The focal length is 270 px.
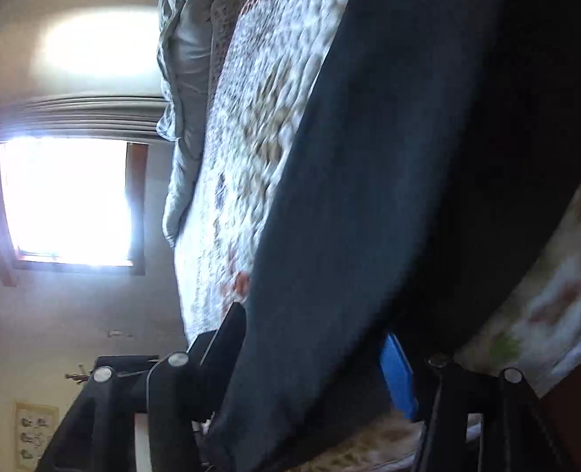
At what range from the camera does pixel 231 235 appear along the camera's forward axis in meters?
0.34

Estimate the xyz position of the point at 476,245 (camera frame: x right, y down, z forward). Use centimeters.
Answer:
(6.3, 0.3, 7.6)

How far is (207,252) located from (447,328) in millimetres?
540

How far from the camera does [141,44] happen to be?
4.590ft

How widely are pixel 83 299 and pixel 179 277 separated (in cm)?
173.0

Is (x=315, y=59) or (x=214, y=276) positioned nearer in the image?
(x=315, y=59)

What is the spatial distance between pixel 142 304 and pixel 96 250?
0.77 meters

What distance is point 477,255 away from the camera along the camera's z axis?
0.252 feet

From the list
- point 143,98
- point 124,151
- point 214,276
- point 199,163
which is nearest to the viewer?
point 214,276

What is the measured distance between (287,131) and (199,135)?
859 mm

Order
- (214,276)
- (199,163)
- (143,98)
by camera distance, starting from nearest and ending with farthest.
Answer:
(214,276) < (199,163) < (143,98)

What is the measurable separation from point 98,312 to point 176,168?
2.34m

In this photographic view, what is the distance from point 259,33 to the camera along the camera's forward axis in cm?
28.3

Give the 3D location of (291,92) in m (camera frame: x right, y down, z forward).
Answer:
(-0.001, -0.106, 0.181)

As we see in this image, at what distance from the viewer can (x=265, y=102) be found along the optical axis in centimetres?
22.7

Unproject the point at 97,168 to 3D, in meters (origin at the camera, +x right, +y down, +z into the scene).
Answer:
(-1.696, -0.593, 1.870)

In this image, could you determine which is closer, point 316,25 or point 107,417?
point 107,417

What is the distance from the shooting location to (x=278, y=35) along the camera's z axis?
21.2 cm

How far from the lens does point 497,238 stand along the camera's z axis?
7.1 cm

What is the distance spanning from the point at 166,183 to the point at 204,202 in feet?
5.38

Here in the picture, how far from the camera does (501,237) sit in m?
0.07

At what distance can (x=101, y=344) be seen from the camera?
2.43 m

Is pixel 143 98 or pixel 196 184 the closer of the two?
pixel 196 184
